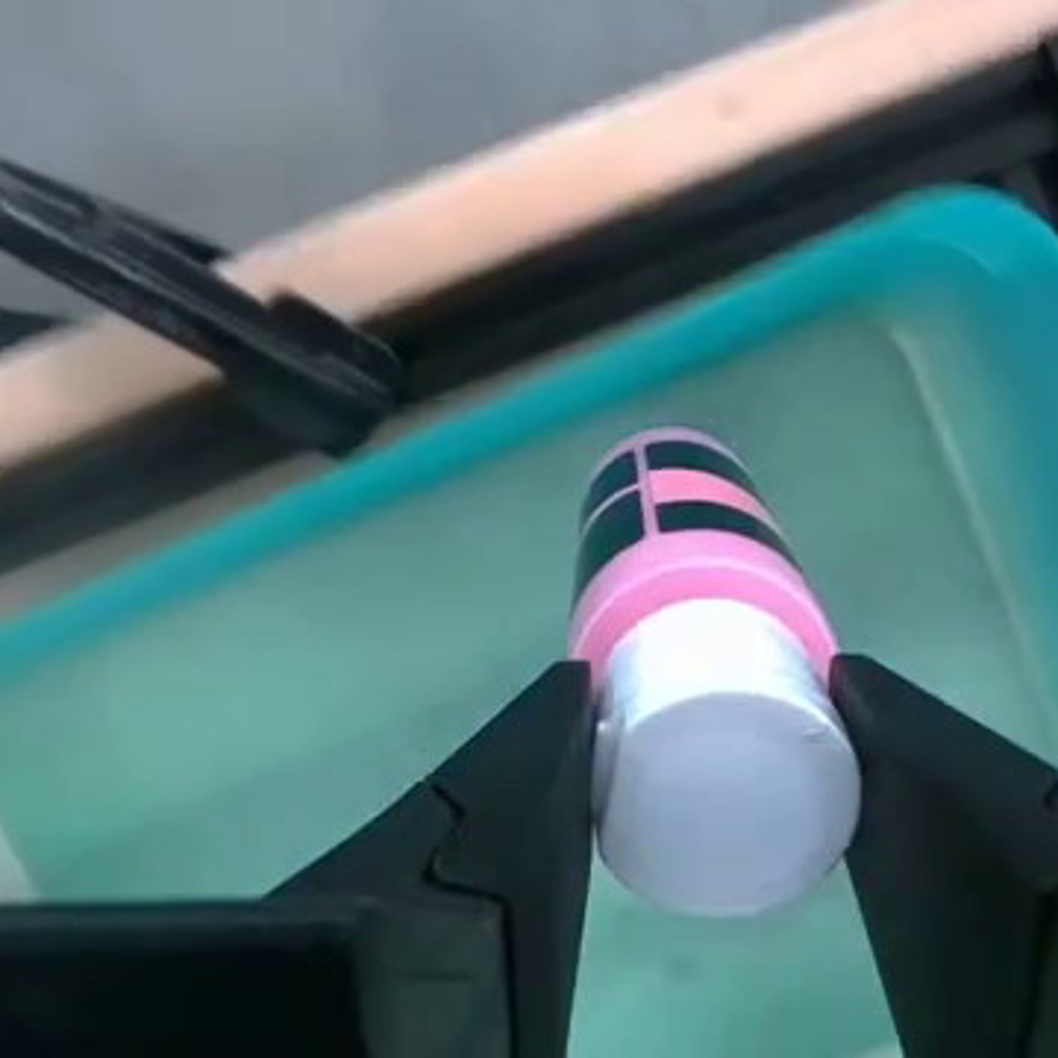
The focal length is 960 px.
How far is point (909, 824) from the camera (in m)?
0.08
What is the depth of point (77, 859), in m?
0.22
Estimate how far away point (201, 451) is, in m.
0.20
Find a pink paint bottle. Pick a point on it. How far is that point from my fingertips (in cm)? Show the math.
Where the fingertips would meet: at (726, 691), depth: about 10.9 cm
Pink paint bottle: at (727, 783), depth: about 8.6 cm
Forward = object depth - fingertip depth = 8.6 - 10.9 = -2.3 cm
Right of the fingertips: about -0.2 cm
Down from the fingertips: about 0.5 cm
Distance = sqrt(forward^2 + right^2 + down^2) = sqrt((-2.3)^2 + (-0.2)^2 + 0.5^2) = 2.4 cm
